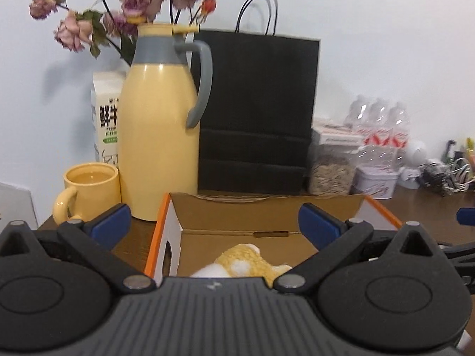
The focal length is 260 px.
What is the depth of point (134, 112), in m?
0.376
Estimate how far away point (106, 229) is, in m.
0.110
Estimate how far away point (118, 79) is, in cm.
47.6
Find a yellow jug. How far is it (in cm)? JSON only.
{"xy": [160, 106], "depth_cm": 37.4}
